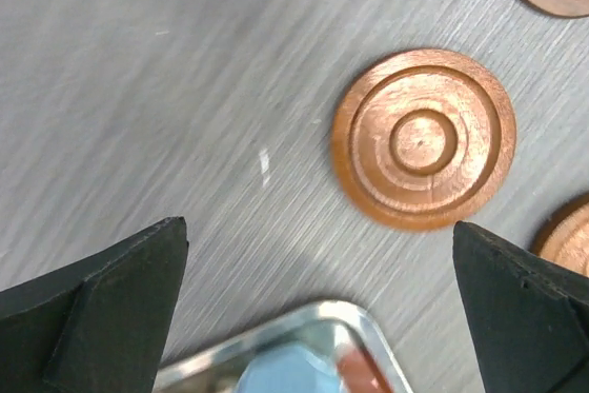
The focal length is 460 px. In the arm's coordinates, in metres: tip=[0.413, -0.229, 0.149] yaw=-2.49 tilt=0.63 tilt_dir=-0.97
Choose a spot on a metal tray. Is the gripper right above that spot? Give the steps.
Metal tray: at (333, 327)
Where the gripper would land: (314, 151)
Offset right in the image ≈ 0.012 m
Offset up in the image ≈ -0.121 m
Image right, in the arm's axes = (cos(yaw), sin(yaw)) = (cos(-2.49), sin(-2.49)) = (-0.795, -0.606)
Image up, in the arm's axes = (-sin(yaw), cos(yaw)) = (0.606, -0.795)
Move = offset right × image right + offset up × image up = 0.012 × (-0.795, -0.606) + (-0.121) × (0.606, -0.795) = (-0.083, 0.089) m
Target = tip + move = (0.413, -0.229) + (-0.083, 0.089) = (0.330, -0.140) m
Distance to move = √((-0.083)² + 0.089²) = 0.122 m
Lined up (within 0.02 m)? 0.122 ≥ 0.02, so no
